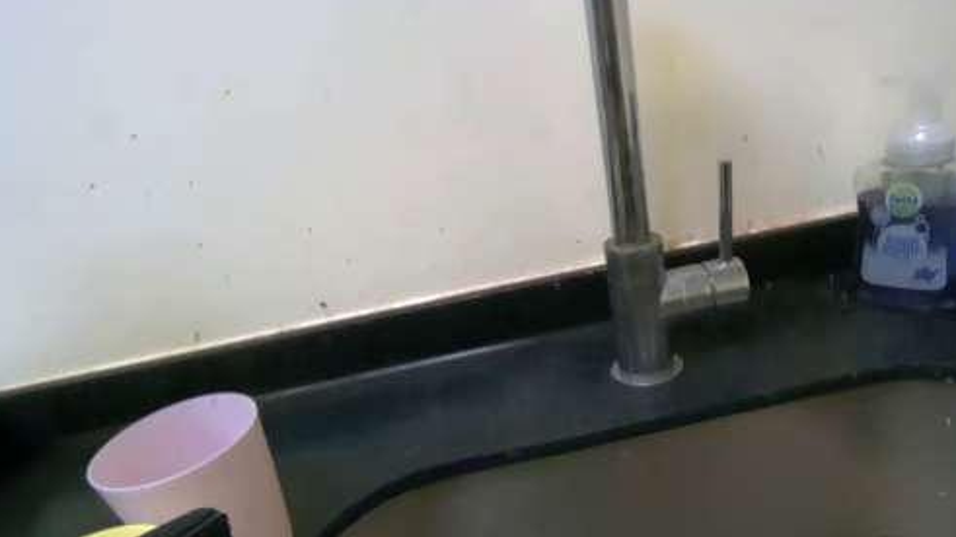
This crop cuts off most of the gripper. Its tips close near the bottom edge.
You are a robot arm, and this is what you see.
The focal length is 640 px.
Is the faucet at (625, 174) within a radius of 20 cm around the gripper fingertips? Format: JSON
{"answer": false}
